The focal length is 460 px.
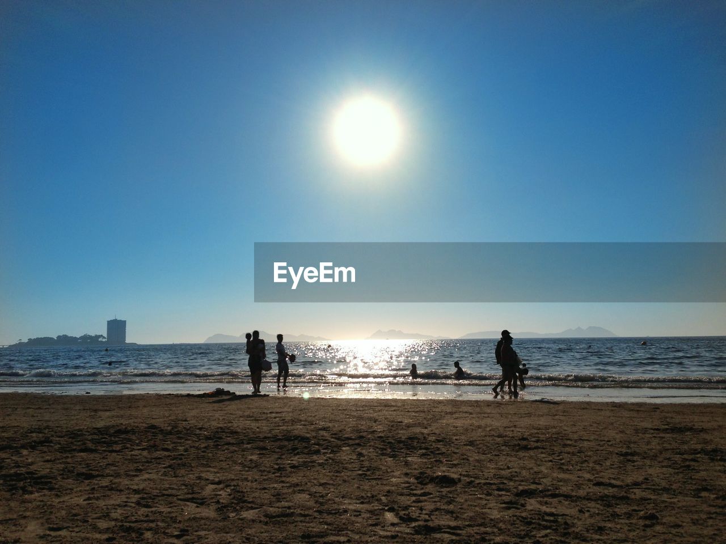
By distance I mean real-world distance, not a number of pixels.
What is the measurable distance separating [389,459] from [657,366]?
4056 cm

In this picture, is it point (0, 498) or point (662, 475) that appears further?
point (662, 475)

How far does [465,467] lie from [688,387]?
20900mm

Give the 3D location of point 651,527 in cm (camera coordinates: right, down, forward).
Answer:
(250, 221, 398)

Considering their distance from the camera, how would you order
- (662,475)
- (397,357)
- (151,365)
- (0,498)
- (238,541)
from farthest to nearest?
(397,357), (151,365), (662,475), (0,498), (238,541)

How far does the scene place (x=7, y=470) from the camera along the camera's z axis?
576cm

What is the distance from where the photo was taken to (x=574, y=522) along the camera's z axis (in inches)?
162

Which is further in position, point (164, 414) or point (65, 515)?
point (164, 414)

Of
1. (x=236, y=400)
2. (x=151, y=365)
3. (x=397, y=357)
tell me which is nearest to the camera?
(x=236, y=400)

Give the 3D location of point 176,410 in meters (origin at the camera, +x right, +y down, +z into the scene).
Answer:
(-4.67, 3.46, 11.51)

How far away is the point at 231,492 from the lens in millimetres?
4984

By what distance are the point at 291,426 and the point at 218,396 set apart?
26.2 ft

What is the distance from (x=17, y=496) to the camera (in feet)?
15.9

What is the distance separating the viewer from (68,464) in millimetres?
6168

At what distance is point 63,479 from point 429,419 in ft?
21.7

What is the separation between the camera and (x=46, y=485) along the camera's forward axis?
5.23m

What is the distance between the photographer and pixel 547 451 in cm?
684

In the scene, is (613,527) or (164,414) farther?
(164,414)

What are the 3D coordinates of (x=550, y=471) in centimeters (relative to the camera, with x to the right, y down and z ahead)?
(234, 249, 576)

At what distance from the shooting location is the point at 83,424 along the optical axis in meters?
9.25

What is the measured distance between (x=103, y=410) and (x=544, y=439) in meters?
10.5

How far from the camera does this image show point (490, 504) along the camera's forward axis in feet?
14.9

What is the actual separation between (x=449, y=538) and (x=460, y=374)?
23617 mm
